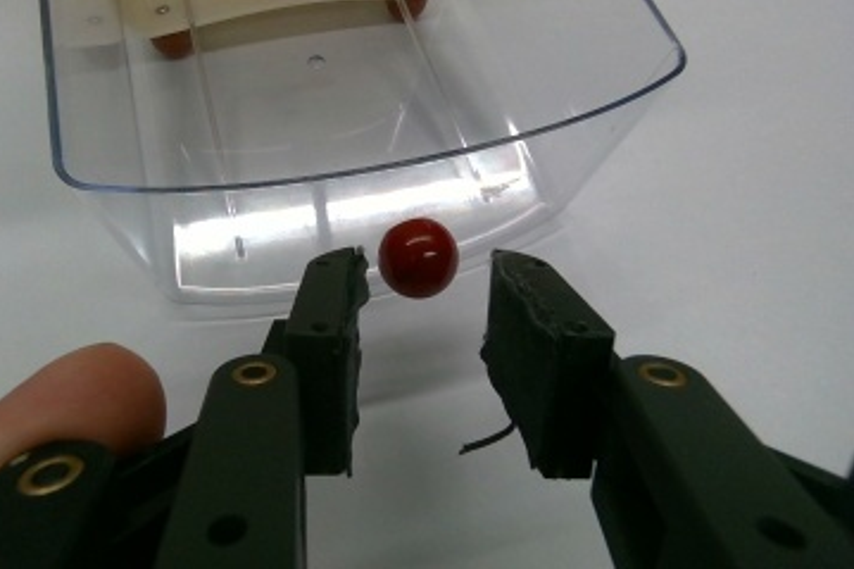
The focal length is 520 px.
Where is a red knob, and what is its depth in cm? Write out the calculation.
Position in the image: (419, 255)
Edge pixels: (418, 217), (418, 298)
Span in the image = 298 - 217 = 81 px
Physical span ≈ 1.6 cm
Depth = focal length × physical span / span in the image = 520 × 1.6 / 81 = 10.3 cm
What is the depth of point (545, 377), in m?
0.075
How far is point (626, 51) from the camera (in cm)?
20.8
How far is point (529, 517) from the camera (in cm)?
11.6
